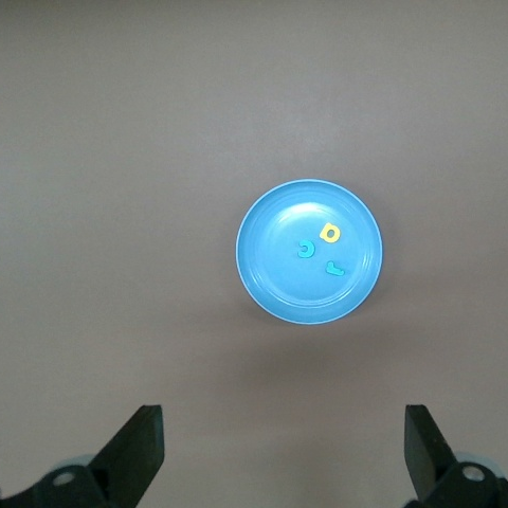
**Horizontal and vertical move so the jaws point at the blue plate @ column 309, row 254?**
right 0.7 cm; up 3.2 cm

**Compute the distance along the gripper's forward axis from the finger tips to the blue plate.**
around 40.9 cm

